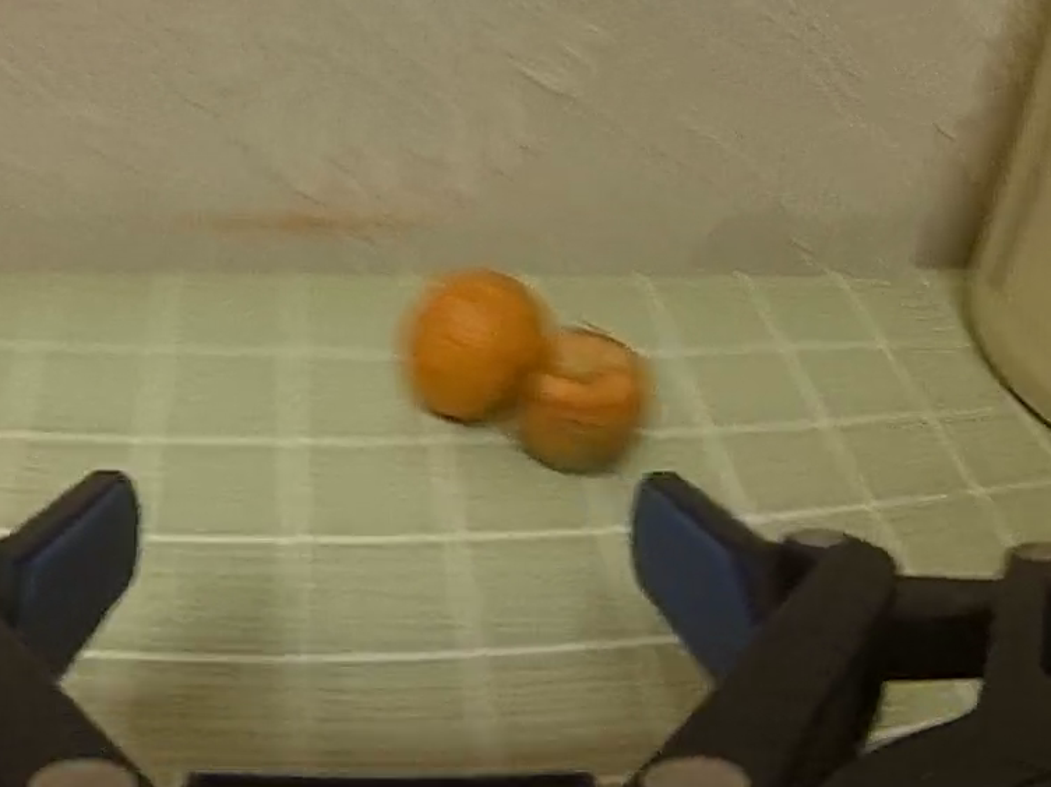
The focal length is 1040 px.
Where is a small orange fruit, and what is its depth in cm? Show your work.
Position in the image: (476, 327)
Edges: (437, 414), (506, 275)
Apparent size = sqrt((506 - 437)^2 + (414 - 275)^2) = 155 px
Actual size: about 3.9 cm
Distance = focal length * actual size / apparent size = 1040 * 3.9 / 155 = 26.2 cm
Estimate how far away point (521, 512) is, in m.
0.245
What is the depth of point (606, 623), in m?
0.217
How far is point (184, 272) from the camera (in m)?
0.342
